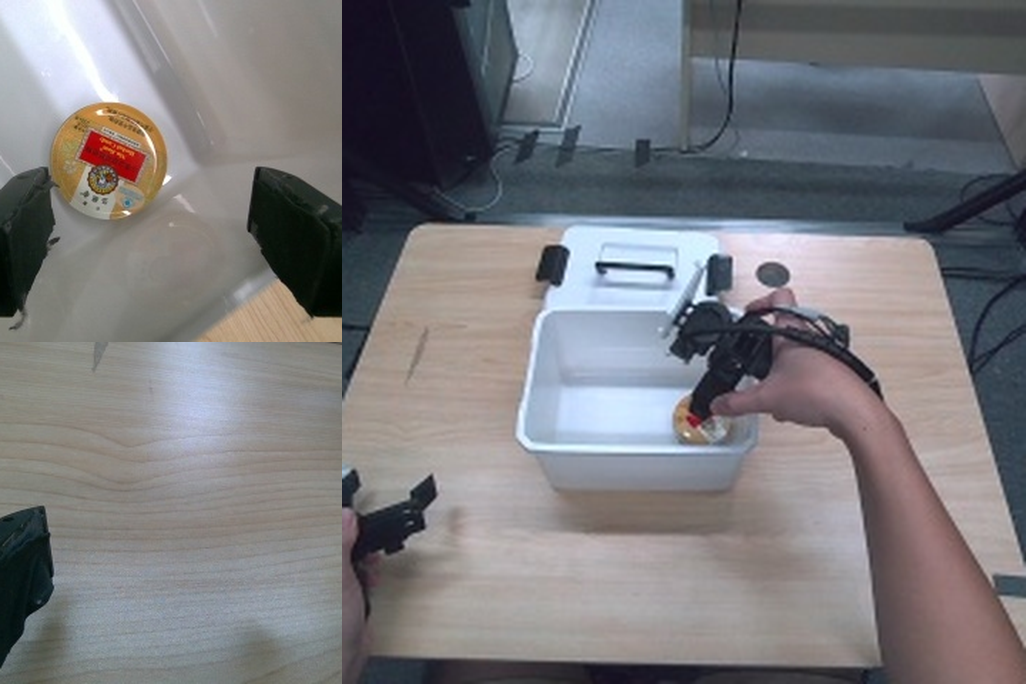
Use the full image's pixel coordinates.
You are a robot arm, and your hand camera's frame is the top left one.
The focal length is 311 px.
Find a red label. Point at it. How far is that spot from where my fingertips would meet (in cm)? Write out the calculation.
Where the fingertips would meet: at (150, 188), depth ≈ 11.2 cm
Red label: at (110, 161), depth ≈ 18.1 cm
Forward = object depth - fingertip depth = 18.1 - 11.2 = 6.9 cm
Right of the fingertips ≈ -1.8 cm
Down from the fingertips ≈ -1.2 cm
Distance = sqrt(forward^2 + right^2 + down^2) = sqrt(6.9^2 + (-1.8)^2 + (-1.2)^2) = 7.2 cm
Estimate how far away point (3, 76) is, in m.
0.19
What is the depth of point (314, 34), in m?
0.12
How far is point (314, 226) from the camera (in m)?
0.07
